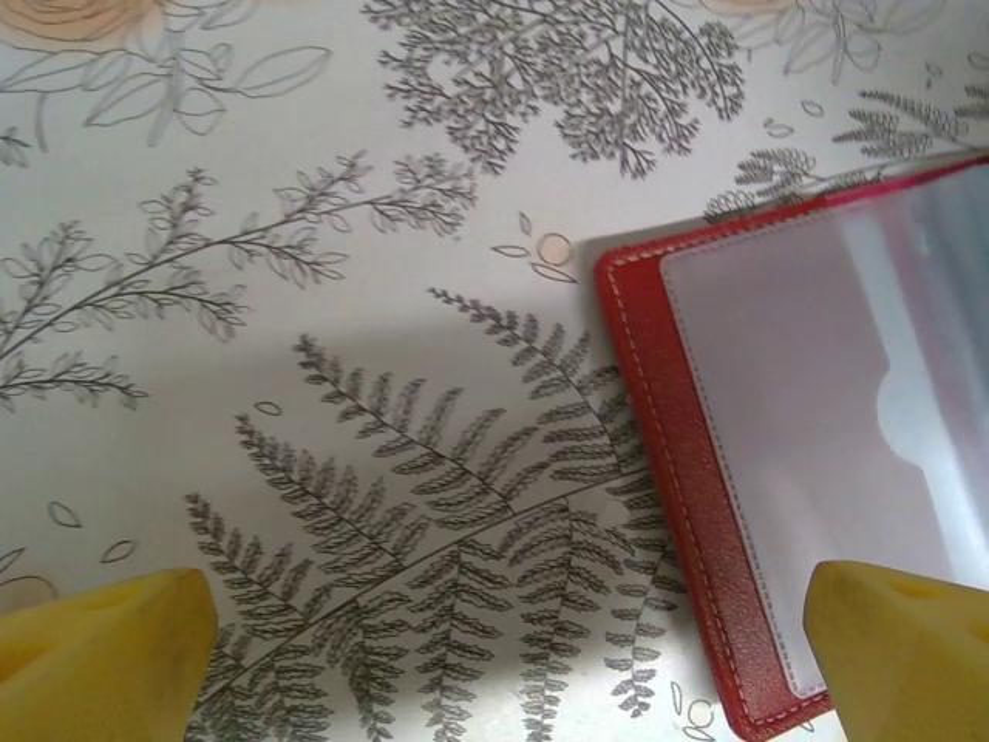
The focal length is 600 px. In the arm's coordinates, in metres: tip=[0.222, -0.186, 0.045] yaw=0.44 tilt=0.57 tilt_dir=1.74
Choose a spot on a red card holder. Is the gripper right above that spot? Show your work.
Red card holder: pixel (761, 704)
Spot straight below the gripper: (485, 552)
Gap right in the image ~ 0.056 m
Gap up in the image ~ -0.032 m
Image right, in the arm's axes = (cos(yaw), sin(yaw)) = (cos(0.44), sin(0.44)) = (0.905, 0.426)
Image up, in the arm's axes = (-sin(yaw), cos(yaw)) = (-0.426, 0.905)
Move = gap right * image right + gap up * image up = 0.056 * (0.905, 0.426) + (-0.032) * (-0.426, 0.905) = (0.064, -0.005) m
Target = tip + move = (0.222, -0.186) + (0.064, -0.005) = (0.286, -0.191) m
Length of the move = sqrt(0.064**2 + (-0.005)**2) = 0.064 m
Lined up (within 0.02 m)? 0.064 >= 0.02, so no
